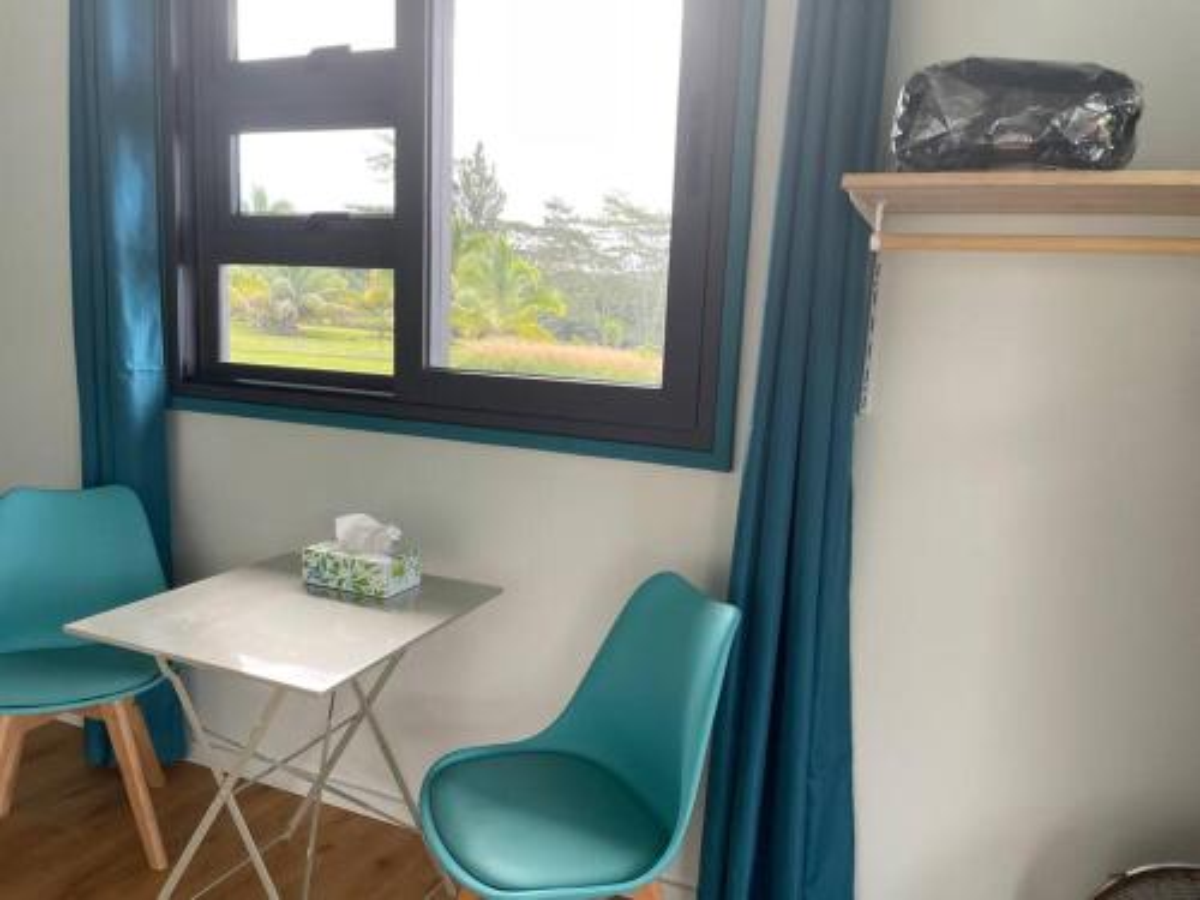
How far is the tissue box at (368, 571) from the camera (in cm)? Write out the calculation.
Opposite edges: (301, 565), (420, 579)
True size ≈ 25.2 cm
Size in the image = √((420 - 301)² + (579 - 565)²) = 120 px
Focal length ≈ 890 px
Distance from the camera = focal length × true size / size in the image = 890 × 25.2 / 120 = 186.9 cm
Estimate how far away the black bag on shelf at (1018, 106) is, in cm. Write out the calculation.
Opposite edges: (894, 114), (1143, 109)
True size ≈ 34.3 cm
Size in the image = √((1143 - 894)² + (114 - 109)²) = 249 px
Distance from the camera = focal length × true size / size in the image = 890 × 34.3 / 249 = 122.6 cm
